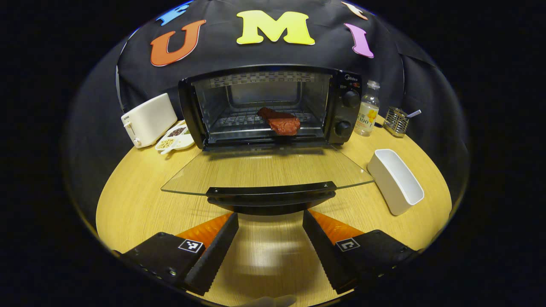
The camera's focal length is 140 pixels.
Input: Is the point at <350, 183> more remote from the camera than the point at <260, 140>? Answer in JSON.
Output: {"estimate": false}
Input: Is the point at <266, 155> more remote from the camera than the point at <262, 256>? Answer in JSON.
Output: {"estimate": true}
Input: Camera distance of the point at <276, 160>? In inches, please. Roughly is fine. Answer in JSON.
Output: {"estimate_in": 10}
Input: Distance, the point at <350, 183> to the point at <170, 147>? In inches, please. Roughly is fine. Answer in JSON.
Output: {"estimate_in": 17}
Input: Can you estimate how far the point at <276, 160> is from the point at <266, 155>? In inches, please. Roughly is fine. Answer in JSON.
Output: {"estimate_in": 1}
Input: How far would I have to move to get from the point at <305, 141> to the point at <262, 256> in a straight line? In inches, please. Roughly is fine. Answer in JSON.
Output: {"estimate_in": 9}
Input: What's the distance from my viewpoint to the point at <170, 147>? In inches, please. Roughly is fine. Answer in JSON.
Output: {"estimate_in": 11}
